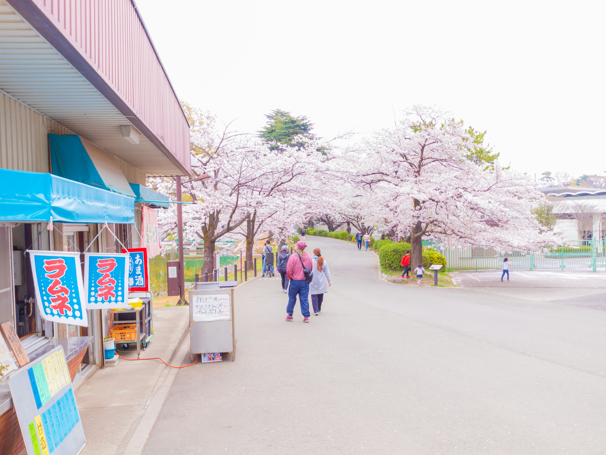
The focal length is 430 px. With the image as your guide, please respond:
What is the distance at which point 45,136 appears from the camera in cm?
549

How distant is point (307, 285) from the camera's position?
389 inches

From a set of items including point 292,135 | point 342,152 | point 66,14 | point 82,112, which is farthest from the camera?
point 292,135

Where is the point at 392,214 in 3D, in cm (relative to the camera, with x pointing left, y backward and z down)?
(-442, -2136, -64)

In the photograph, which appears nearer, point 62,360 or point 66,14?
point 66,14

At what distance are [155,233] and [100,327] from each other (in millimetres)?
3154

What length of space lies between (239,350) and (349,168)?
634 inches

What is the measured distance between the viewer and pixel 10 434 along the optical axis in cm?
371

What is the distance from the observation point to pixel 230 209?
818 inches

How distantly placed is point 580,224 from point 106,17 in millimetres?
48624

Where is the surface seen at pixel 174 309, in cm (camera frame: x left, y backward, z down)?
(341, -1170, 218)

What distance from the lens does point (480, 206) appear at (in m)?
17.9

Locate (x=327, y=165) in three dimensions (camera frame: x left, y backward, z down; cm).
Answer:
(-130, -2279, -326)

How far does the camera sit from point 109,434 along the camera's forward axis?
447cm

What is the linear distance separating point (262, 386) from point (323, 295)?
761 cm

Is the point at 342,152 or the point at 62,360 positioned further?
the point at 342,152

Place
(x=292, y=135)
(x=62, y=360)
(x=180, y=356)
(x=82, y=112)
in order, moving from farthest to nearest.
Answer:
(x=292, y=135)
(x=180, y=356)
(x=82, y=112)
(x=62, y=360)

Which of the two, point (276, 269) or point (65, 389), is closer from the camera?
point (65, 389)

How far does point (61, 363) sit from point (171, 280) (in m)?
9.32

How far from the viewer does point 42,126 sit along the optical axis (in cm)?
540

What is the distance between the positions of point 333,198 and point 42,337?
21.4m

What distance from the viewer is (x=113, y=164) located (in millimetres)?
7655

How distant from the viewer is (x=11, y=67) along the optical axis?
3939 mm
